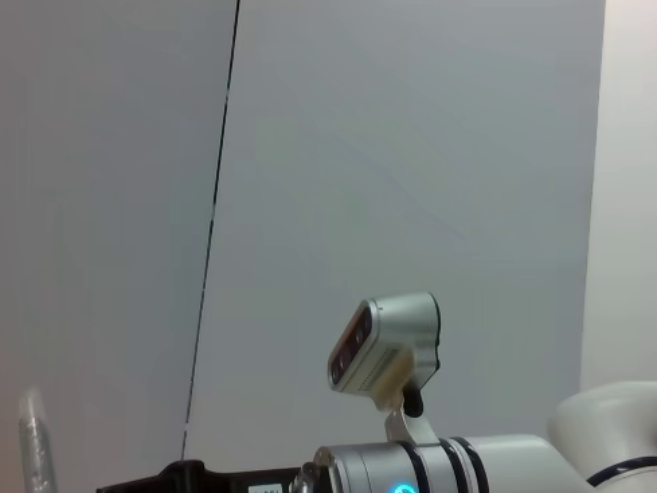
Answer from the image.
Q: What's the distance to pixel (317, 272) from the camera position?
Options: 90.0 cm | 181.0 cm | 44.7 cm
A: 90.0 cm
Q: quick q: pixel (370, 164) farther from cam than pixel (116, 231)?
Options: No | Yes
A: Yes
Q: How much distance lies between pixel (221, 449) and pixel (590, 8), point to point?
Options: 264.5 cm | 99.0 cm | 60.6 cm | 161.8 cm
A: 60.6 cm
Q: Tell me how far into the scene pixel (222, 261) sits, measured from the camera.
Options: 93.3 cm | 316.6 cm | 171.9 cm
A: 93.3 cm
